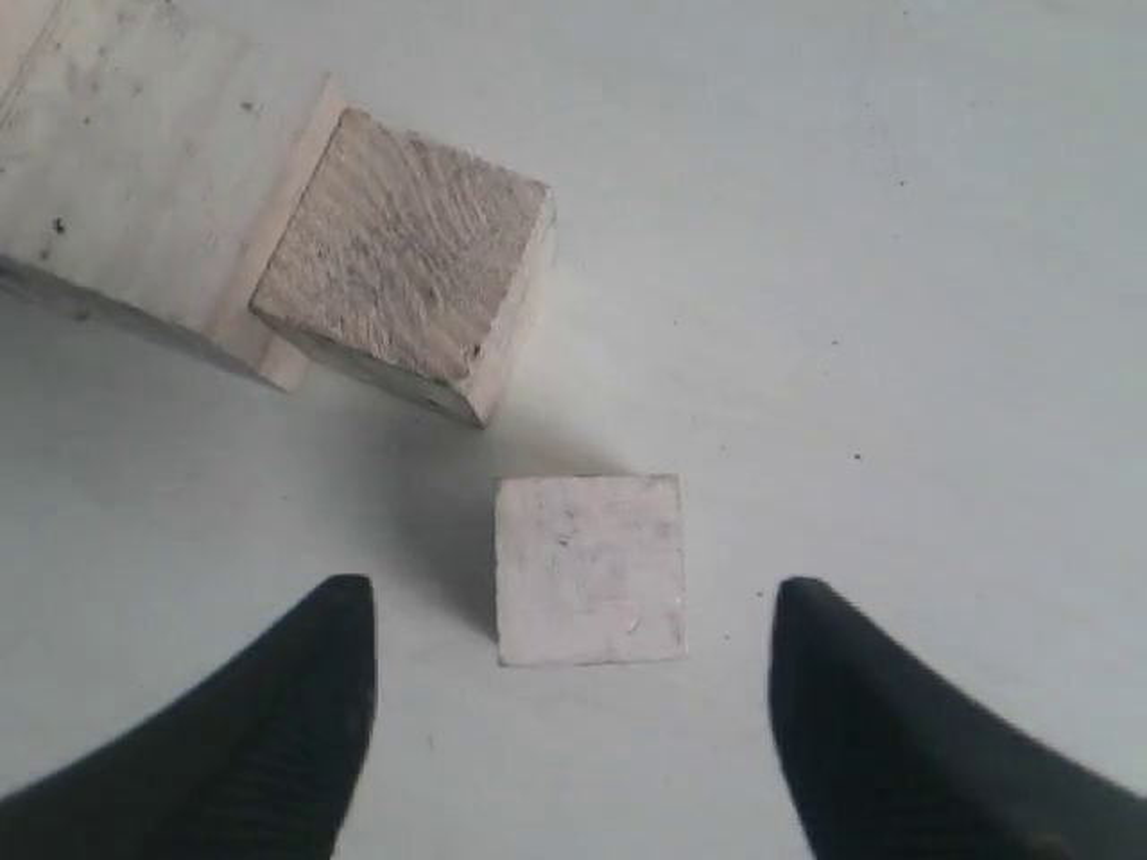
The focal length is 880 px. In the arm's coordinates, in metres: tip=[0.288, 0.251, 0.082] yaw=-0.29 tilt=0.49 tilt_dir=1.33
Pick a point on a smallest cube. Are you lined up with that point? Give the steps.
Smallest cube: pixel (592, 563)
Spot straight below the gripper: (570, 592)
Gap right in the image: about 0.005 m
Gap up in the image: about 0.006 m
Image right, in the arm's axes = (cos(yaw), sin(yaw)) = (cos(-0.29), sin(-0.29)) = (0.958, -0.286)
Image up, in the arm's axes = (-sin(yaw), cos(yaw)) = (0.286, 0.958)
Move = gap right * image right + gap up * image up = 0.005 * (0.958, -0.286) + 0.006 * (0.286, 0.958) = (0.007, 0.004) m
Target = tip + move = (0.288, 0.251) + (0.007, 0.004) = (0.295, 0.255) m
Distance to move = sqrt(0.007^2 + 0.004^2) = 0.008 m
Lined up (within 0.02 m)? 0.008 < 0.02, so yes
